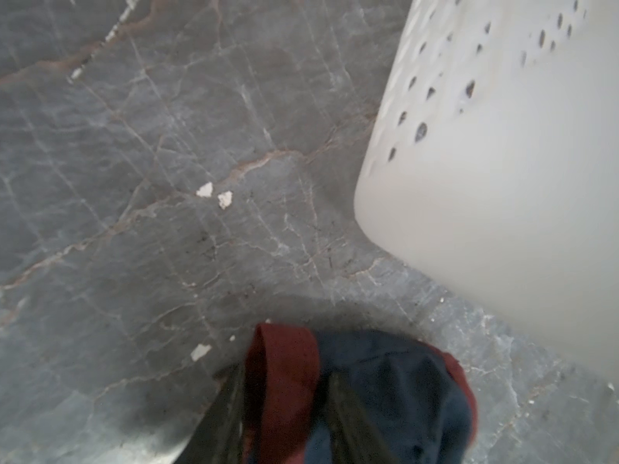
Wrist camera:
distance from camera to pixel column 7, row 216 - 0.069 metres
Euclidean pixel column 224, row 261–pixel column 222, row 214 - 0.016 metres
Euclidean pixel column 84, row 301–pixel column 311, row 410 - 0.083 metres
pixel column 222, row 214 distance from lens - 0.092 metres
